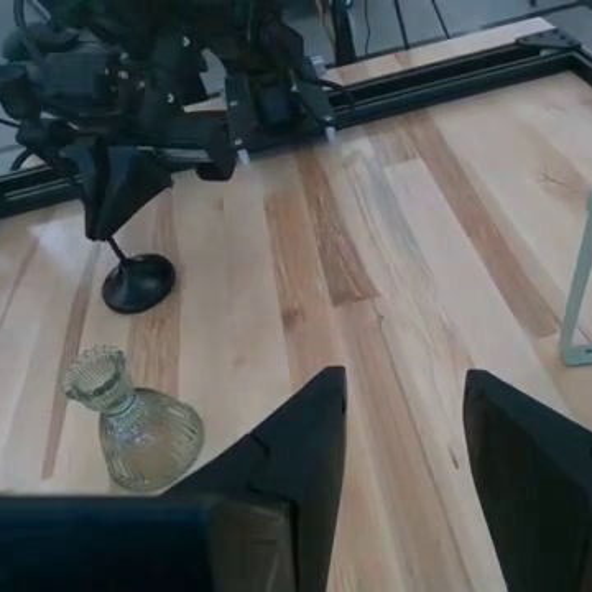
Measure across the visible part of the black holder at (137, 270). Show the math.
Physical size ≈ 6.2 cm
Edge pixels: (109, 274), (174, 283)
Size in the image = √((174 − 109)² + (283 − 274)²) = 66 px
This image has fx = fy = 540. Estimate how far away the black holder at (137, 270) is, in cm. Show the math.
Distance from the camera = focal length × physical size ÷ size in the image = 540 × 6.2 ÷ 66 = 50.7 cm
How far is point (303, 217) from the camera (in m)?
0.540
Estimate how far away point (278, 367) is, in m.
0.411
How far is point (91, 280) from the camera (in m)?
0.522
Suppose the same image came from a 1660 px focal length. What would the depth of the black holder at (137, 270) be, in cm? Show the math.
Distance from the camera = focal length × physical size ÷ size in the image = 1660 × 6.2 ÷ 66 = 155.9 cm
